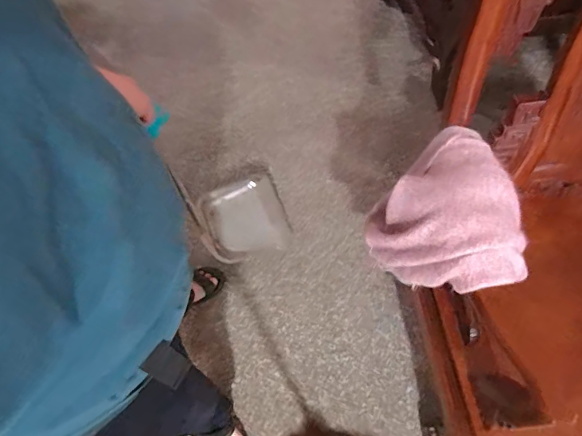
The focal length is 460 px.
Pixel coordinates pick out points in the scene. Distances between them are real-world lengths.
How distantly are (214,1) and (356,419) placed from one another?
6.362 ft

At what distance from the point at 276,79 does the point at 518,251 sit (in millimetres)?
1347

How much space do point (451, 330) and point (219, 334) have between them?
0.70 metres

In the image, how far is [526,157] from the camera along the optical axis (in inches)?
39.29

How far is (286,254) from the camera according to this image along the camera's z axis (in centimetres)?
150.3

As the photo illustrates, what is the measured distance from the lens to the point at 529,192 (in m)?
1.06

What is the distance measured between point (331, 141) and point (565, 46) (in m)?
0.98

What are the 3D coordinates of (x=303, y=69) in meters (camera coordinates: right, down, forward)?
(0.051, -0.616, 1.887)

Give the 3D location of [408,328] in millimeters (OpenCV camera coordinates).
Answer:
(357, 338, 1387)

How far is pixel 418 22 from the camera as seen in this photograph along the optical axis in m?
1.91

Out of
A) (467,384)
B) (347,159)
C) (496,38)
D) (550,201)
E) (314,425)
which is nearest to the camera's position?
(496,38)

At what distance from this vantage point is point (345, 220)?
1.54m

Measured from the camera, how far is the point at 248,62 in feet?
6.40

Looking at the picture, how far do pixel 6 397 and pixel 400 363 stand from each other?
1258 millimetres

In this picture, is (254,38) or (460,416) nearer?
(460,416)

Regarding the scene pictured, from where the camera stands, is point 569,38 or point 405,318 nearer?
point 405,318

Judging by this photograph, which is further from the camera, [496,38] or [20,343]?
[496,38]

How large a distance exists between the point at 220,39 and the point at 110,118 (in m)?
1.90

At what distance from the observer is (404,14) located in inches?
77.16

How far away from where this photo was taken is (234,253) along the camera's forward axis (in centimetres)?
139.1

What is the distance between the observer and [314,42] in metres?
1.94

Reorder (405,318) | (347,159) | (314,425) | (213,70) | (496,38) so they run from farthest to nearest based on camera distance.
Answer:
(213,70) → (347,159) → (405,318) → (314,425) → (496,38)

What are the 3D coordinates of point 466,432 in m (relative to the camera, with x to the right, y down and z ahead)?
(0.365, 0.447, 0.949)
